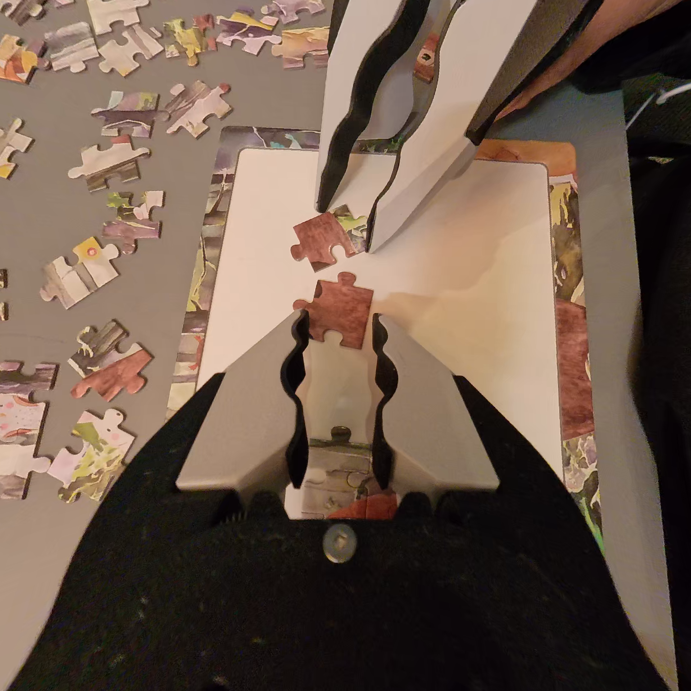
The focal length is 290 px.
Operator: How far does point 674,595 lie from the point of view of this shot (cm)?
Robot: Approximately 13.5 centimetres
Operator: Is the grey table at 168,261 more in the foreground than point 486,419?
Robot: No
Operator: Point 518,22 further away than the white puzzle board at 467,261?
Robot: No
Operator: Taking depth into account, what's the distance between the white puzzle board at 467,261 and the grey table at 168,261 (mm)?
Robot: Approximately 171 millimetres
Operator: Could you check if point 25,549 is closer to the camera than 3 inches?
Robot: No
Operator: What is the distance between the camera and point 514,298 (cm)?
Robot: Approximately 15.8 centimetres
